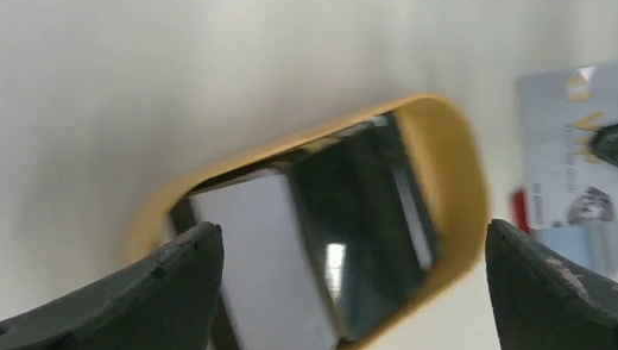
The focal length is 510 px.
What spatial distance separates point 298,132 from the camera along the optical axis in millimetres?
265

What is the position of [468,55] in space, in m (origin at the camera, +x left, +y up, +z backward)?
(-0.107, 0.080, -0.333)

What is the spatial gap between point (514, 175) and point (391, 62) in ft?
0.43

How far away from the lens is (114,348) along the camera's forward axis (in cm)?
8.6

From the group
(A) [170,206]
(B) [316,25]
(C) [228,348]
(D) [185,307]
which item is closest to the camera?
(D) [185,307]

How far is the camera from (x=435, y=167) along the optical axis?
30.4cm

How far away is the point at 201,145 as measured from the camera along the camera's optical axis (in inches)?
9.38

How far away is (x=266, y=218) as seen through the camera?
211 millimetres

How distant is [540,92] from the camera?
0.23 meters

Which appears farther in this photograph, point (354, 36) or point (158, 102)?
point (354, 36)

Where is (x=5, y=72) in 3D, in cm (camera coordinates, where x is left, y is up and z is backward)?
(11.2, 3.8, -20.1)

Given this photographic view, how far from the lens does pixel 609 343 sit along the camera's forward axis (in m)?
0.07

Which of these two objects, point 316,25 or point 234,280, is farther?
point 316,25

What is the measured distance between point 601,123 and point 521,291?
0.15 meters

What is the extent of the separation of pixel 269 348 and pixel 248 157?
8.0cm

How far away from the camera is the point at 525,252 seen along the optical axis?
0.11 m

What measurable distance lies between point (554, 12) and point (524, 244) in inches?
13.53

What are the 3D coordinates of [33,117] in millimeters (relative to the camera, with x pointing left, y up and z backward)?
(104, 22, -205)

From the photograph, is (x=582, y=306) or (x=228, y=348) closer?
(x=582, y=306)

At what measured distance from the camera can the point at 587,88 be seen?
0.730 feet

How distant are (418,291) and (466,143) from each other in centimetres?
8.9

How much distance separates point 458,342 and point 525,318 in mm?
233

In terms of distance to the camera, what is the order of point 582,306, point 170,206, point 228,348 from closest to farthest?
1. point 582,306
2. point 170,206
3. point 228,348
